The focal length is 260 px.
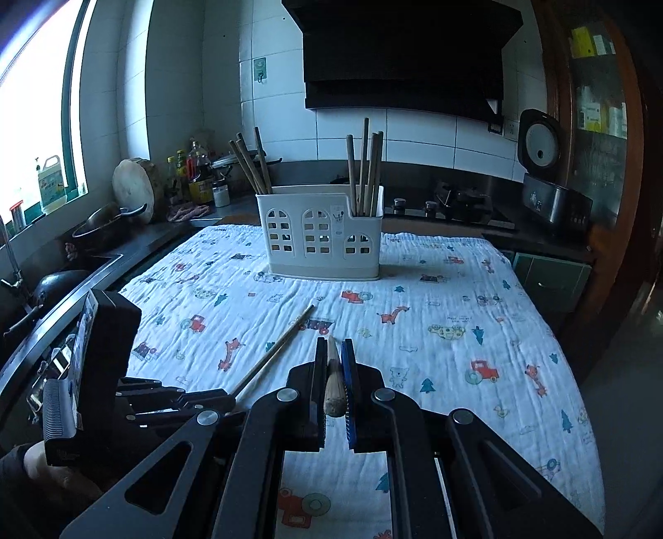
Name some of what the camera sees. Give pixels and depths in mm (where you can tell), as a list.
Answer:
- round wooden block (135, 187): 742 mm
- white house-shaped utensil holder (319, 236): 381 mm
- rice cooker (547, 183)
- hob (448, 207): 833 mm
- cloth (456, 353): 269 mm

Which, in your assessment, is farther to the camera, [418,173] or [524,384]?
[418,173]

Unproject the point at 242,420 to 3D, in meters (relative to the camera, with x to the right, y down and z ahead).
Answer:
(-0.029, 0.045, 0.072)

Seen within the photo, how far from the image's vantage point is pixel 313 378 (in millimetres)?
90

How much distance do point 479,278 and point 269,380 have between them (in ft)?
1.26

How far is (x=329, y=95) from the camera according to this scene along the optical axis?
2.971 feet

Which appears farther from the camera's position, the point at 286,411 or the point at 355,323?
the point at 355,323

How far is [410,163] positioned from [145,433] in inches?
49.27

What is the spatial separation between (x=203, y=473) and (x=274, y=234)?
1.240 feet

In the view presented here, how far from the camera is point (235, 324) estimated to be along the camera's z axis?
32.6 centimetres

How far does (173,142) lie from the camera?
0.93 metres

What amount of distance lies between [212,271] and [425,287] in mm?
389

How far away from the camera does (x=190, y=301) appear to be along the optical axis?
37.3 cm

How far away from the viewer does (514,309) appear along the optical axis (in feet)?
1.08

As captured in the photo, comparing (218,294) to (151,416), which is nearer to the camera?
(151,416)

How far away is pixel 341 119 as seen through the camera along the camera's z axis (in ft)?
3.32

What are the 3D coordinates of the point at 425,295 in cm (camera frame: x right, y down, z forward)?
(14.5, 2.0, 37.2)

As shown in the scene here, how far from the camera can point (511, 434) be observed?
0.17m
